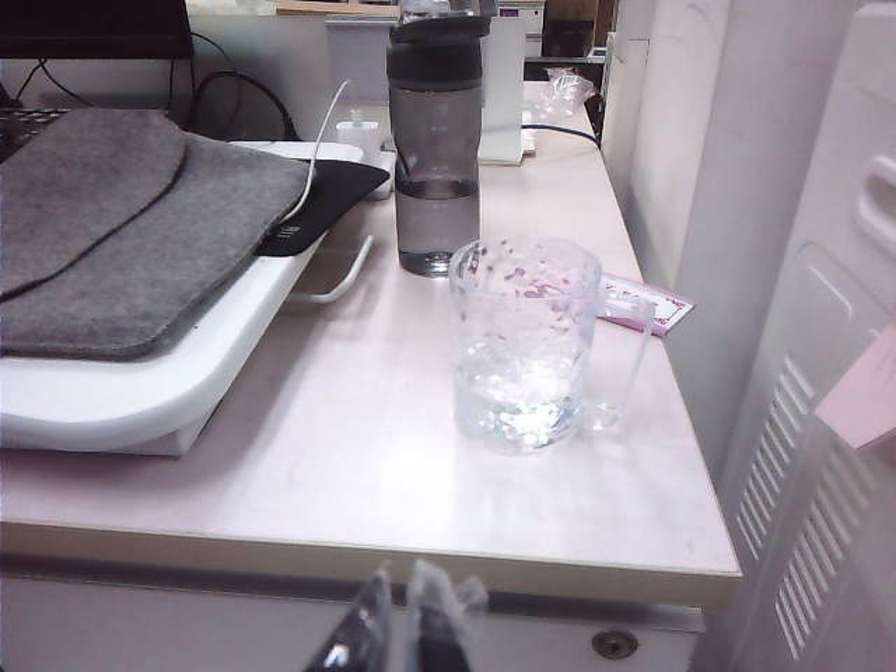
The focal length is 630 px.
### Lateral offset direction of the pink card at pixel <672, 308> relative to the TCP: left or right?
right

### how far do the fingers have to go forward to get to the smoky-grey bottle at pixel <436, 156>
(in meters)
0.422 metres

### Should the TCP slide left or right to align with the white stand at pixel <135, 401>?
left

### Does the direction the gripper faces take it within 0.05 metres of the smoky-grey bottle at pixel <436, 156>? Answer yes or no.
yes

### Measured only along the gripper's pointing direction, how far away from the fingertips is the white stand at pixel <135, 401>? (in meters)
0.175 metres

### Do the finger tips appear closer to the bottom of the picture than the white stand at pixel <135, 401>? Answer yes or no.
yes

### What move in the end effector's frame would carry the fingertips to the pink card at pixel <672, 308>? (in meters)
0.163 metres right, 0.129 metres down, 0.358 metres forward

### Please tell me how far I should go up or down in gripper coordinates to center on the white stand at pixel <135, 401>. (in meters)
0.087 metres down

